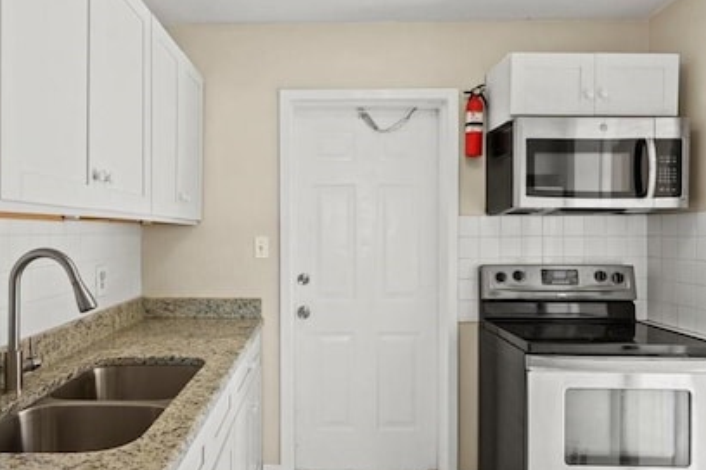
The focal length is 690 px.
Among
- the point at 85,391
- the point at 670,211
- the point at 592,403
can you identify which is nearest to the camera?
the point at 85,391

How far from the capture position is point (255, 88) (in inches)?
136

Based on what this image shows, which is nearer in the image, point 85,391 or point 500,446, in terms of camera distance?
point 85,391

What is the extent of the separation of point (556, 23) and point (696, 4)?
0.65 meters

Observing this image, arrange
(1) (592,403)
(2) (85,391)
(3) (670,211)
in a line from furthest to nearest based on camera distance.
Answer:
1. (3) (670,211)
2. (1) (592,403)
3. (2) (85,391)

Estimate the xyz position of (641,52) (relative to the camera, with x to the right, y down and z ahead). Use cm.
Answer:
(143, -91, 346)

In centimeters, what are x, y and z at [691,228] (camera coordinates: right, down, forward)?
(146, -3, 306)

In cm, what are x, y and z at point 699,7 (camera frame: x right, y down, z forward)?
(148, -97, 298)

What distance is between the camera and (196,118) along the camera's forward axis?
10.7ft

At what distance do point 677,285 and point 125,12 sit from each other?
2.60 meters

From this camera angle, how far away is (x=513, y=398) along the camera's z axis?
291 cm

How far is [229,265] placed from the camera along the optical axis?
346 centimetres

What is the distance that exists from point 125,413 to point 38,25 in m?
1.05

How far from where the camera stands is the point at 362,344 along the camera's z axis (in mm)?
3645

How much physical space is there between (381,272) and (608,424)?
4.41 ft

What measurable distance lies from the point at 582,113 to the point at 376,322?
146cm

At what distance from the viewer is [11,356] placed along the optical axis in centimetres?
185

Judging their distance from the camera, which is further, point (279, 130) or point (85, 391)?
point (279, 130)

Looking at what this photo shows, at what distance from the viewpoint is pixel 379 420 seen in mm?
3654

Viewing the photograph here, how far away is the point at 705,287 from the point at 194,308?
2.32 m

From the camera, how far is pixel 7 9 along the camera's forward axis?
4.09 ft

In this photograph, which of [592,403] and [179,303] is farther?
[179,303]

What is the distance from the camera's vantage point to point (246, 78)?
136 inches
